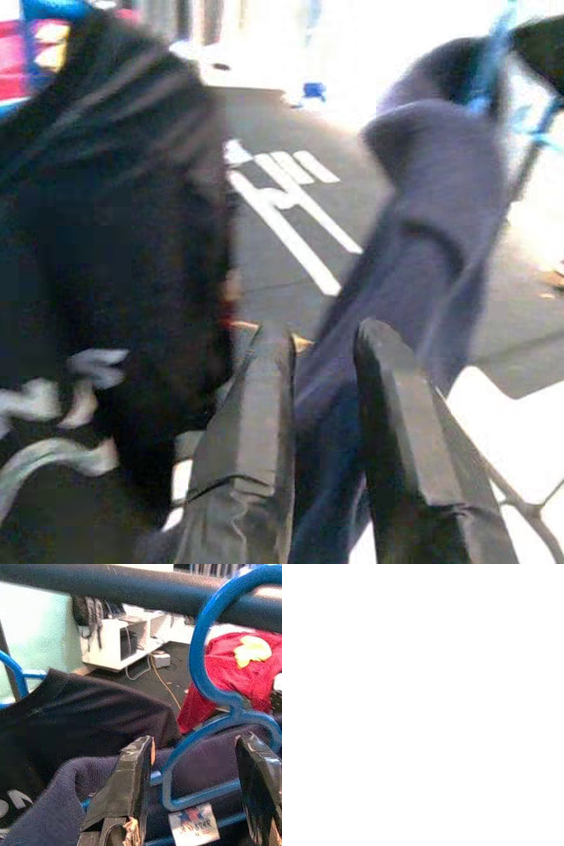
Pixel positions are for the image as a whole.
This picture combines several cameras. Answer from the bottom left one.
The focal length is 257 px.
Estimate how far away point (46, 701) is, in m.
0.226
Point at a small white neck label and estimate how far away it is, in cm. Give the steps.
Position in the image: (193, 828)
Endpoints: (172, 833), (216, 821)
Apparent size = sqrt((216 - 172)**2 + (833 - 821)**2) = 46 px
True size ~ 3.3 cm
Depth = focal length * true size / apparent size = 257 * 3.3 / 46 = 18.4 cm
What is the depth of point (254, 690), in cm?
106.3
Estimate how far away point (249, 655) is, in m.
1.194
